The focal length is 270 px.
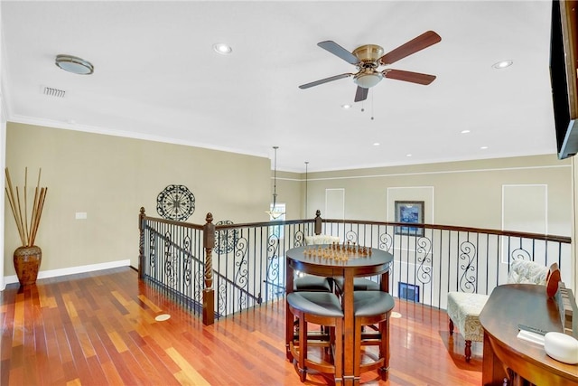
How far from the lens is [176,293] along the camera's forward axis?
3.71m

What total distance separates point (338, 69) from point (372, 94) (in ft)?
2.71

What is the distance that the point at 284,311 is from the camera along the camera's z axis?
3.35m

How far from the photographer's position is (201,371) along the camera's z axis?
84.4 inches

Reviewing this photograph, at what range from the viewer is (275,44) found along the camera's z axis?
2.17 meters

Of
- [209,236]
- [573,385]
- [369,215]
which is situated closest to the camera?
[573,385]

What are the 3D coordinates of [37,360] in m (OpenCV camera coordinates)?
(-2.06, 1.37, 2.21)

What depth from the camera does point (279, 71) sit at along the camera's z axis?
8.59ft

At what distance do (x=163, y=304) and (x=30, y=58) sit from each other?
2.90 metres

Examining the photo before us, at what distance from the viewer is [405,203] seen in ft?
26.4

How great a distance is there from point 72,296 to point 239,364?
283 centimetres

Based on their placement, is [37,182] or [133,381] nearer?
[133,381]

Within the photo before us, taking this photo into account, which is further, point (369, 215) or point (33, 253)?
point (369, 215)

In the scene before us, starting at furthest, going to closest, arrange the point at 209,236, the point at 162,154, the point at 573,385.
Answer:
1. the point at 162,154
2. the point at 209,236
3. the point at 573,385

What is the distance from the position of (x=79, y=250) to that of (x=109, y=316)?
2.29 metres

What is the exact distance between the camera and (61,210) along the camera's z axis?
14.6 ft

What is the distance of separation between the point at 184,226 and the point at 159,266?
1.54 metres

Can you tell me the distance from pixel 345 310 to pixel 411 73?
186 centimetres

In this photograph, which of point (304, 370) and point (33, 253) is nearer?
point (304, 370)

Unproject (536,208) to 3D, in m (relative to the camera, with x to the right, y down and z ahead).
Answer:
(5.60, 0.35, 6.10)

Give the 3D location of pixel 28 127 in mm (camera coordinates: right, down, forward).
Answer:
(-4072, -1016, 4203)

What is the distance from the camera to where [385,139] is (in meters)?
5.43

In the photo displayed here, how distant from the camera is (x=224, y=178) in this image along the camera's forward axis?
6688mm
